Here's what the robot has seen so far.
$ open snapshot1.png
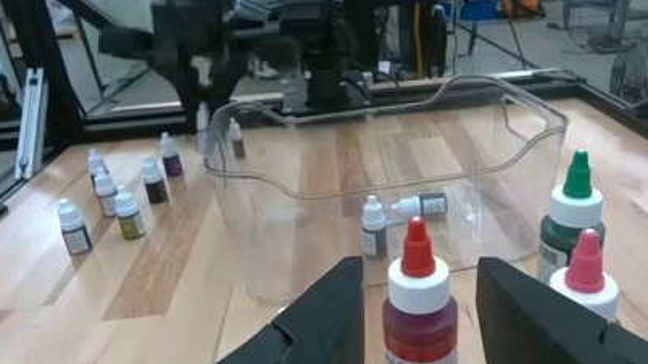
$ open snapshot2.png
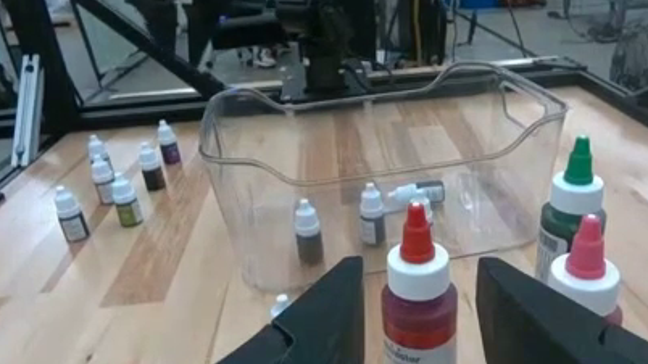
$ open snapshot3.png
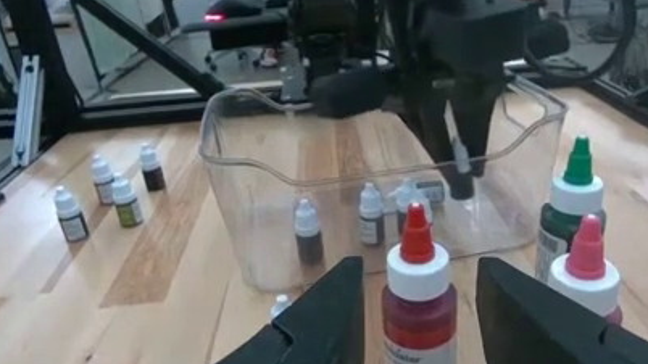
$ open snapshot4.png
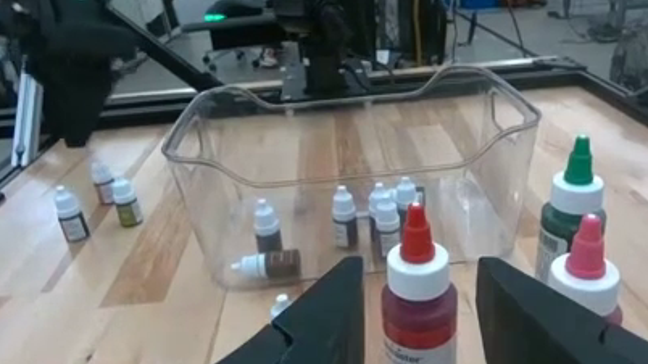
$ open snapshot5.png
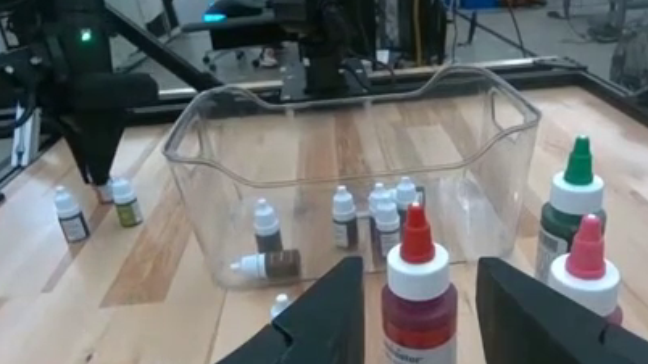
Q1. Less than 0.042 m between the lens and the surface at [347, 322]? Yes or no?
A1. no

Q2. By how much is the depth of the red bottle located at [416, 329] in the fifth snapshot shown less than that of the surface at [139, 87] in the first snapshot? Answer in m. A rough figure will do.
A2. 3.53 m

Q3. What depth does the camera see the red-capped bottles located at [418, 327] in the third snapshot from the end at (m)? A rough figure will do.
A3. around 0.22 m

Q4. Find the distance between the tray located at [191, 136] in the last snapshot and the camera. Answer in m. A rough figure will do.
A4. around 0.36 m

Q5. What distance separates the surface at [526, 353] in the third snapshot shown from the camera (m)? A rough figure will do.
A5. around 0.08 m

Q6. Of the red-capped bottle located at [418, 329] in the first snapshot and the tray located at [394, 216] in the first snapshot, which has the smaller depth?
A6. the red-capped bottle

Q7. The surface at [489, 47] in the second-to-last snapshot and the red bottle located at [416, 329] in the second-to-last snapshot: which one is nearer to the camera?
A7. the red bottle located at [416, 329] in the second-to-last snapshot

